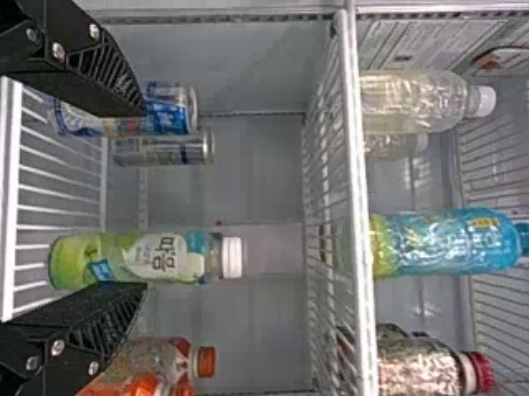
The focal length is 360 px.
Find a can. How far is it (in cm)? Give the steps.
Pixel: (169, 149)
Endpoints: (112, 148), (213, 145)
Apparent span = √((213 - 112)² + (148 - 145)²) = 101 px
Actual span ≈ 13.1 cm
Distance from the camera = focal length · actual span / apparent span = 360 · 13.1 / 101 = 46.7 cm
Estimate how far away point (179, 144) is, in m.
0.47
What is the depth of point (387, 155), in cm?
48.3
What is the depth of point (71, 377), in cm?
11.4
